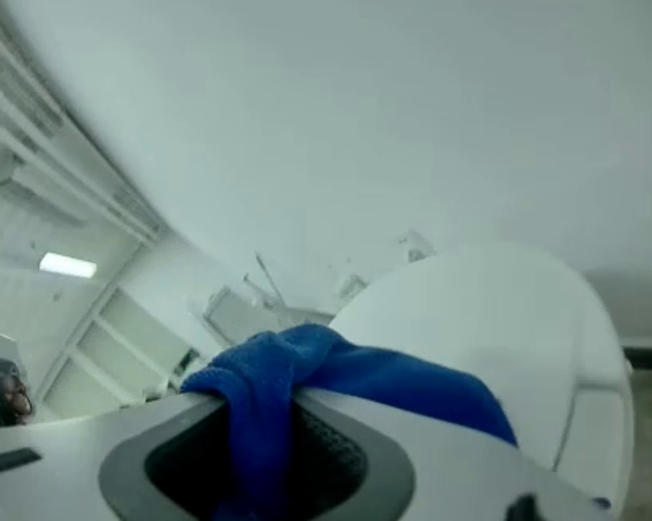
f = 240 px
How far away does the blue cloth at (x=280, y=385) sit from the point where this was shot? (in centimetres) 8.9 centimetres
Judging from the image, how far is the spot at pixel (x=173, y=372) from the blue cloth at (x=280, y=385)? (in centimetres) 462.9 centimetres
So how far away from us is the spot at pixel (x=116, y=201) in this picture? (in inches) 81.4 inches
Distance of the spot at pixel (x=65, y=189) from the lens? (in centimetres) 135.8 centimetres
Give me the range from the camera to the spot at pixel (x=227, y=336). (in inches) 25.9 inches
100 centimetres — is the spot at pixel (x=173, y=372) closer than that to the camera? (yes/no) no
